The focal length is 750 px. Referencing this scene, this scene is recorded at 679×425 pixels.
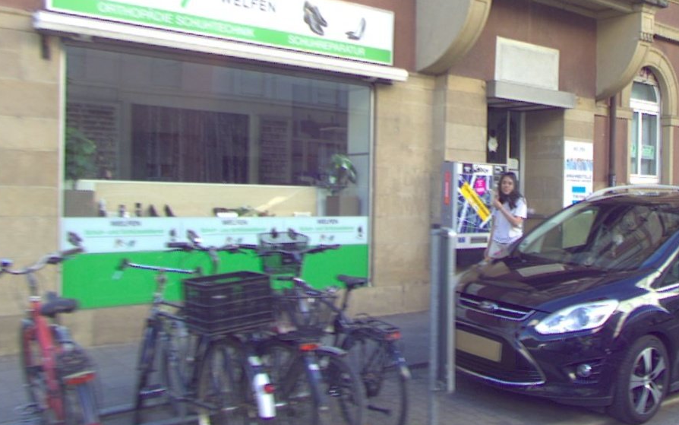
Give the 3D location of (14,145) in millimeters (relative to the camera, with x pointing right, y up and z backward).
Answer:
(-2735, 546, -6645)

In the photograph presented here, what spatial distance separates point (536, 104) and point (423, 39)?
264 cm

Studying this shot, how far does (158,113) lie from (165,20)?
478 centimetres

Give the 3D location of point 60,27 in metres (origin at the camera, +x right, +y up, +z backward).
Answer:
(-2.43, 1.56, -6.81)

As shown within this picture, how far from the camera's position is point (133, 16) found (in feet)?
23.2

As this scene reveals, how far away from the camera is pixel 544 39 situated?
33.5 ft

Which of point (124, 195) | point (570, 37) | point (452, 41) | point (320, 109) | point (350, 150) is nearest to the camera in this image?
point (124, 195)

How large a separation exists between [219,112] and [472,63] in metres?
4.74

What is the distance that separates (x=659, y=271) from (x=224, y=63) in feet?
15.6

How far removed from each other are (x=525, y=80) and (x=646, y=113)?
4.28m

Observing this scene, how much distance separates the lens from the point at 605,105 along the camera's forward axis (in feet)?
37.4

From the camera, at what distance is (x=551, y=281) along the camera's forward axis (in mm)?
5269

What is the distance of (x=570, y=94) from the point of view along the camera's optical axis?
10.3 meters

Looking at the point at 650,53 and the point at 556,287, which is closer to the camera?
the point at 556,287

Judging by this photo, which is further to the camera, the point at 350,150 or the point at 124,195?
the point at 350,150

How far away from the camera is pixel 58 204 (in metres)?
6.84

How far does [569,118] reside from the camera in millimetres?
10548

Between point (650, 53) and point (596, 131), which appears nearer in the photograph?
point (596, 131)

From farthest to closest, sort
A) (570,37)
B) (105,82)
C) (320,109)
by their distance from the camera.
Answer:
(320,109) > (105,82) > (570,37)

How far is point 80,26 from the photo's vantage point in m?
6.68

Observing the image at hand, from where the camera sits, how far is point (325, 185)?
9.13 meters

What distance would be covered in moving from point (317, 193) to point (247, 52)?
2081mm

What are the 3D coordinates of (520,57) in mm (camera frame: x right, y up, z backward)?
(2438, 2001, -9923)
